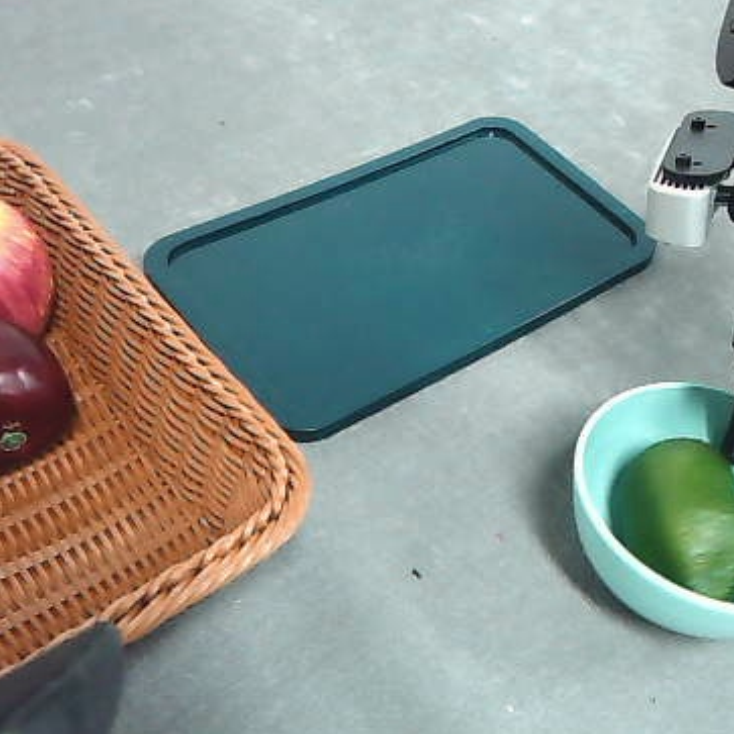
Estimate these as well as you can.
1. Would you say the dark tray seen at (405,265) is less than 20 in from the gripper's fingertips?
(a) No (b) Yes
(b) Yes
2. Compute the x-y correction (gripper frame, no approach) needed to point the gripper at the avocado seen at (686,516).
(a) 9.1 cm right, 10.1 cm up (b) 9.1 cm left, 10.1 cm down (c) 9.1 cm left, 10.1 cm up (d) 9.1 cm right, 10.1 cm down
(d) 9.1 cm right, 10.1 cm down
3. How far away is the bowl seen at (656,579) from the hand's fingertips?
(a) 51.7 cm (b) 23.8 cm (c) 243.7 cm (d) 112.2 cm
(b) 23.8 cm
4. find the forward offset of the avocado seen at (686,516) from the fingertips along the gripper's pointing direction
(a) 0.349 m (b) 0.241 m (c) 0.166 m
(b) 0.241 m
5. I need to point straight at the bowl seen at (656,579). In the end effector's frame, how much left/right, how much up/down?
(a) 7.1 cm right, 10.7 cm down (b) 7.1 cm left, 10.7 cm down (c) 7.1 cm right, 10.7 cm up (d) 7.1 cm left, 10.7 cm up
(a) 7.1 cm right, 10.7 cm down
